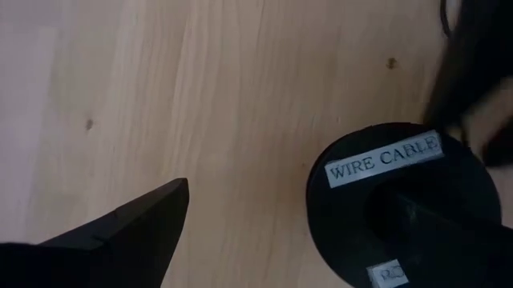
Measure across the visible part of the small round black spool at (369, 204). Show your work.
Real size ≈ 6.6 cm
Endpoints: (311, 234), (473, 154)
Size in pixels = √((473 - 311)² + (234 - 154)²) = 181 px
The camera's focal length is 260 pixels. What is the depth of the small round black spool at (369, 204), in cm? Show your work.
Distance = focal length · real size / size in pixels = 260 · 6.6 / 181 = 9.5 cm
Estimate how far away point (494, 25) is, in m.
0.069
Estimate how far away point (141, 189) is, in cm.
15.0
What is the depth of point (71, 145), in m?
0.159
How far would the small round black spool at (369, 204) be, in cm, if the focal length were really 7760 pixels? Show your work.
Distance = focal length · real size / size in pixels = 7760 · 6.6 / 181 = 283.0 cm
